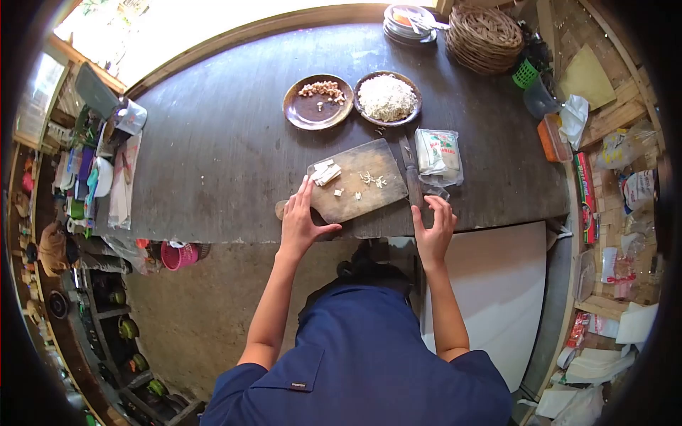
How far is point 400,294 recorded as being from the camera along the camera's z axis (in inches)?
21.09

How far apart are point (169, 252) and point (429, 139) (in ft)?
6.356

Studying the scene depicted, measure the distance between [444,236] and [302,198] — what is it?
323mm

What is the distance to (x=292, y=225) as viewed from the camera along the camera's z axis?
47.6cm

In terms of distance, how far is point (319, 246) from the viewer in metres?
1.479

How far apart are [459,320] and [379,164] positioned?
41.4 cm

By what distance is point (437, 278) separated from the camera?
42.4cm

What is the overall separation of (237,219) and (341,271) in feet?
3.313

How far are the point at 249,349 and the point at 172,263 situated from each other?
158.5 cm

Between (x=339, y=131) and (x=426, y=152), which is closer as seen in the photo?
(x=426, y=152)

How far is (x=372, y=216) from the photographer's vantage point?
527 millimetres

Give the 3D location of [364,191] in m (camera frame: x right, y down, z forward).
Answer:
(0.062, -0.032, 0.524)

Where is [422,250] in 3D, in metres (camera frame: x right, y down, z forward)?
(0.185, 0.099, 0.449)

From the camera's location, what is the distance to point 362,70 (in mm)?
575

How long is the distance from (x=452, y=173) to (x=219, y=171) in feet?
2.139

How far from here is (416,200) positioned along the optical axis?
0.496 m

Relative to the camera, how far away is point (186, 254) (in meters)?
1.459

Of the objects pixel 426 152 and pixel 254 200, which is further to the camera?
pixel 254 200

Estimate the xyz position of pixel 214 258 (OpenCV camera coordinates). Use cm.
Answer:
(-102.3, 43.8, 155.5)

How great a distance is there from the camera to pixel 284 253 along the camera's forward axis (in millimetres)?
460
